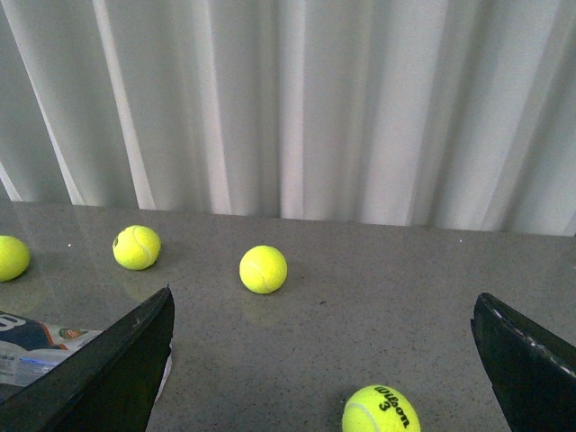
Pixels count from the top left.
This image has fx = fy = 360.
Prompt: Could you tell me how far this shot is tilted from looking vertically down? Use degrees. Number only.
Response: 61

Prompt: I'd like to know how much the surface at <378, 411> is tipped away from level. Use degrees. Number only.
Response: 12

